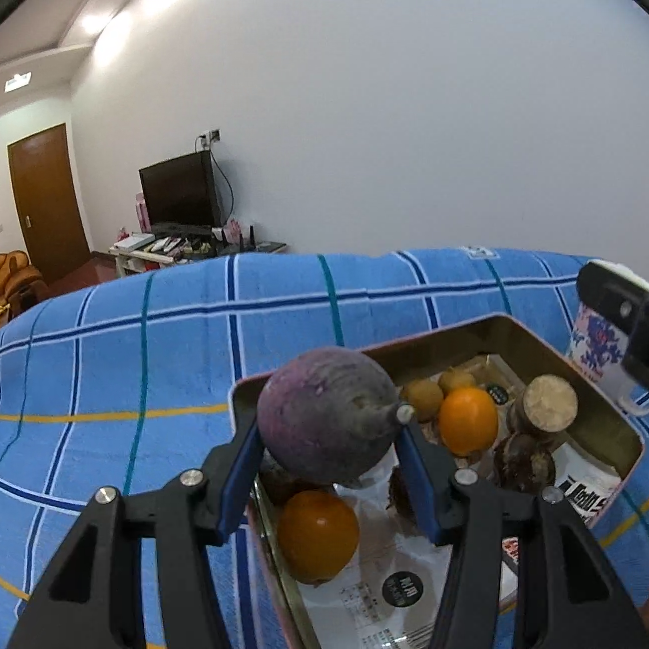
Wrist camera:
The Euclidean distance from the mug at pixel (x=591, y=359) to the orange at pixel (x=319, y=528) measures 22.4 centimeters.
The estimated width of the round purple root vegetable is 4.7 centimeters.
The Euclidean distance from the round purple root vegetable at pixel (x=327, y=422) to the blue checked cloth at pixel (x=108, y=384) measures 21.0 centimeters.
